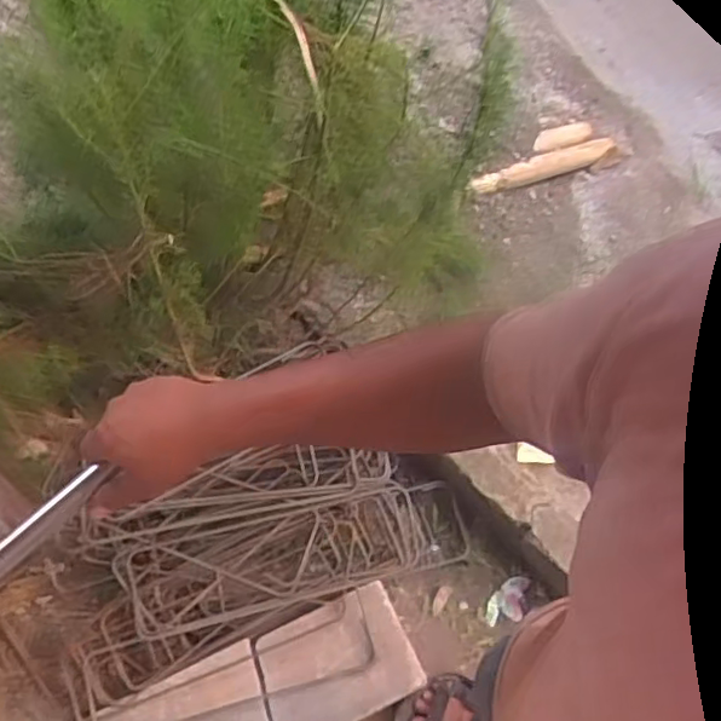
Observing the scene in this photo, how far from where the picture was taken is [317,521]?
1.346 meters

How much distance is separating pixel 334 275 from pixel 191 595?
0.656 meters

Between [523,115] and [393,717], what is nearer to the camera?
[393,717]

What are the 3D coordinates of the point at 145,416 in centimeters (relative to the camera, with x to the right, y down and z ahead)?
(-15.4, 4.0, 53.0)

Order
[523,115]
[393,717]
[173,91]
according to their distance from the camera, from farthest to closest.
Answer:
[523,115], [393,717], [173,91]

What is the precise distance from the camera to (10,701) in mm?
1333

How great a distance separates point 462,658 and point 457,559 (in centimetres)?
17.6

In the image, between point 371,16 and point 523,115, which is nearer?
point 371,16

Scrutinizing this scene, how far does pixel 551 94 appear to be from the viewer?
1784 mm

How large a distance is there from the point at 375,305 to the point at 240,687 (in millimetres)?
738

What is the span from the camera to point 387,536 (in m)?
1.424

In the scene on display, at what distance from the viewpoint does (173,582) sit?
4.349 feet

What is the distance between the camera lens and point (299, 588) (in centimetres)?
131.9

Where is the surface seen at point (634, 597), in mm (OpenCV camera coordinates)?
(114, 99, 308)

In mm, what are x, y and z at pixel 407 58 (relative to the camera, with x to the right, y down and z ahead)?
(102, -661, 1614)

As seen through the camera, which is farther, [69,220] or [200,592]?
[200,592]

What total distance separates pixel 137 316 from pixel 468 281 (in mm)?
692

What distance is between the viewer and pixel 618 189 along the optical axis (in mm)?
1699

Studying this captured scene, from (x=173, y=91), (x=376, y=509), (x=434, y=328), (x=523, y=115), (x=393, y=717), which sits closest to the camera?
(x=434, y=328)

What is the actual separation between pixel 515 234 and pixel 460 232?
0.436ft

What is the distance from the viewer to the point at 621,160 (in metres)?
1.721

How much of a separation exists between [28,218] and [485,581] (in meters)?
1.042

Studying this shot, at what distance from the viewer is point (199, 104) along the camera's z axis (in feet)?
3.546
